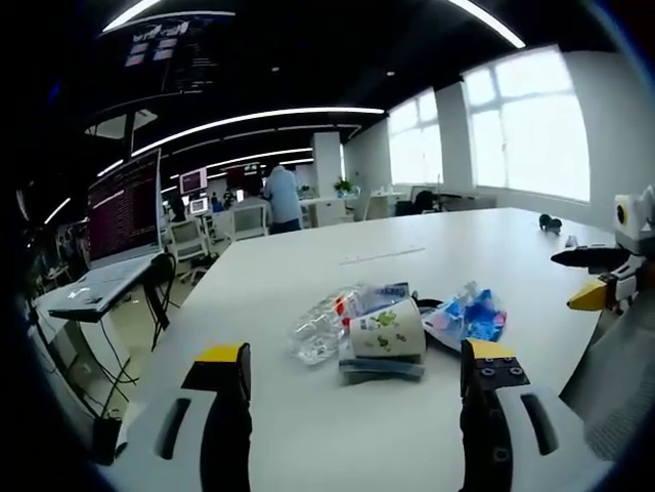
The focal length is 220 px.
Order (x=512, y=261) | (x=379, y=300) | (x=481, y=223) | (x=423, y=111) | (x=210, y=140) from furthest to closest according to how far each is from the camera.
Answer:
(x=210, y=140) > (x=423, y=111) > (x=481, y=223) > (x=512, y=261) > (x=379, y=300)

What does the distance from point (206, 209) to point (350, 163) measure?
15.582 ft

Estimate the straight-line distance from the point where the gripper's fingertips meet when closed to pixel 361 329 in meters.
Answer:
0.12

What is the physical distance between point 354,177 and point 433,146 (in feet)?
11.25

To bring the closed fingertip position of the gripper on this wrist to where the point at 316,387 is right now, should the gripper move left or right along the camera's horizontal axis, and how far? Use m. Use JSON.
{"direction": "left", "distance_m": 0.036}

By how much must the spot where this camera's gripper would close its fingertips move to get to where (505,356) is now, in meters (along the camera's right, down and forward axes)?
(0.076, -0.002, -0.050)

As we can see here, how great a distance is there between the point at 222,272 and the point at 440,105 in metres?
3.65

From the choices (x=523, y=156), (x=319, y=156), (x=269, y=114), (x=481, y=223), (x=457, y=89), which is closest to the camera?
(x=481, y=223)

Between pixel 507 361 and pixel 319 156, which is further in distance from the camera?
pixel 319 156

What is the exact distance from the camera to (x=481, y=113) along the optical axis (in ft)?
6.67

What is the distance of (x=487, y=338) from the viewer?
0.769ft

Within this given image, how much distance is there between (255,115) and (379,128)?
2942mm

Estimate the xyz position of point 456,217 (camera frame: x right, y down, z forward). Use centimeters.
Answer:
(64.3, -20.7, 116.7)

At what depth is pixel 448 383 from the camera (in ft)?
0.67

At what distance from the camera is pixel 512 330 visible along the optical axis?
26.0 cm

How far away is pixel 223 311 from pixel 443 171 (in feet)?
11.38

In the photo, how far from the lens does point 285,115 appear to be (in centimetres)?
416.8

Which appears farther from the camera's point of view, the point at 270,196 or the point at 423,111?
the point at 423,111

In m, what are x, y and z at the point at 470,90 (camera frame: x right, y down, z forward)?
(1.697, -2.261, 2.035)

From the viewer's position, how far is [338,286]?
19.17 inches

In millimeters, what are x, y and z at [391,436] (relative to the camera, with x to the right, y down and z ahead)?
(42, 180, 153)

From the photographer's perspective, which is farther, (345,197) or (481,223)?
(345,197)

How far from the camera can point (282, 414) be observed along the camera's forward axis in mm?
183

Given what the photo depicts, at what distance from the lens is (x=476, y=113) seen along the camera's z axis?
6.924 feet

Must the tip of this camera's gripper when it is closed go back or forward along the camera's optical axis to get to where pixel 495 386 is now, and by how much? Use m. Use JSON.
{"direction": "back", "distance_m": 0.067}

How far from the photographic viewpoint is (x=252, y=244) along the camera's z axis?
94.9cm

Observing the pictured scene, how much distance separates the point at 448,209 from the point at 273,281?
9.041 feet
